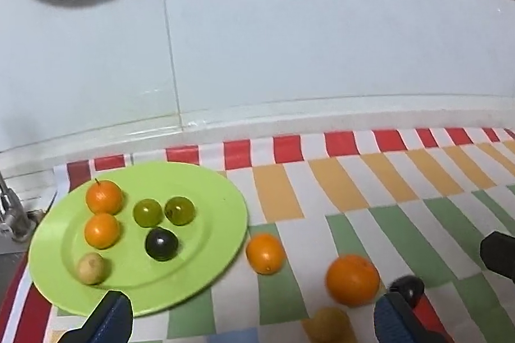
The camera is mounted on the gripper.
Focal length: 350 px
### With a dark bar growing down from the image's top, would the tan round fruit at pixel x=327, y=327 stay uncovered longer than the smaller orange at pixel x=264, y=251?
Yes.

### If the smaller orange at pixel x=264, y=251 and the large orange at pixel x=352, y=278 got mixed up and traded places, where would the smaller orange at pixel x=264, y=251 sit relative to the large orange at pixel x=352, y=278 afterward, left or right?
Right.

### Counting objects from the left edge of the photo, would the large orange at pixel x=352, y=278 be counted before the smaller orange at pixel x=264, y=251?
No.

